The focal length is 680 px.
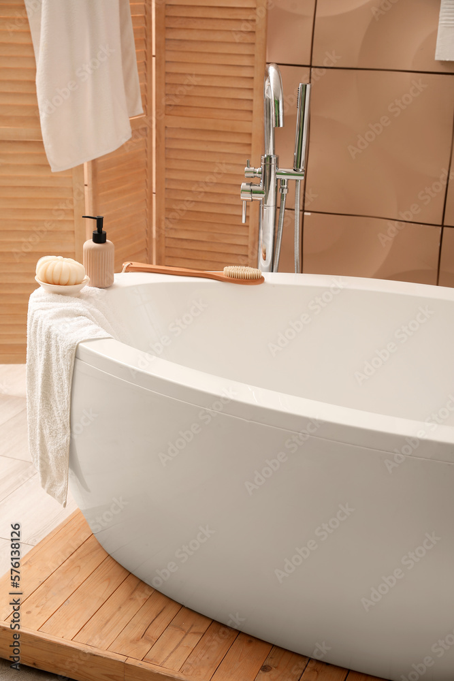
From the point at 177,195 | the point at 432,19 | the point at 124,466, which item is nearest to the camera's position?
the point at 124,466

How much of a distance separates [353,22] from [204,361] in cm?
142

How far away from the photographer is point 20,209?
260 cm

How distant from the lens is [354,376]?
6.64 ft

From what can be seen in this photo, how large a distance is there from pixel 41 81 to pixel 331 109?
3.54 feet

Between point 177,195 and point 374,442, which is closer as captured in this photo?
point 374,442

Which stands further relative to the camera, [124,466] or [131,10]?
[131,10]

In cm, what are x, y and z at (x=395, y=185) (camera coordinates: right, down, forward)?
(65, -60, 262)

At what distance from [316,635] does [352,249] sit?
1.72 metres

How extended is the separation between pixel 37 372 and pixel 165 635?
2.10 ft

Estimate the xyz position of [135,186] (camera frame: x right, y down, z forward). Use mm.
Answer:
(-382, -643, 2852)

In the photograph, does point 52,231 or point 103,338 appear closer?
point 103,338

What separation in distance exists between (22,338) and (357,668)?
1.88 metres

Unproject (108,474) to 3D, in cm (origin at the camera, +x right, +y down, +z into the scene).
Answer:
(-26, 29, 147)

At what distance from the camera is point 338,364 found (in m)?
2.03

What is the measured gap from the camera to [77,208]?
2615mm

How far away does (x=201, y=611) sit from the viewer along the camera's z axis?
151 centimetres

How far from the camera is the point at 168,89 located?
2.83 metres

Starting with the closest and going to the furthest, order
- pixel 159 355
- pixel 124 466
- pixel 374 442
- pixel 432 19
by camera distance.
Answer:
pixel 374 442 < pixel 124 466 < pixel 159 355 < pixel 432 19

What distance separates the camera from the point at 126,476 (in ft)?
4.71

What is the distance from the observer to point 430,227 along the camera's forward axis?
262 centimetres

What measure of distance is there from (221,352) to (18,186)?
43.8 inches

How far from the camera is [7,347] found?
276 cm
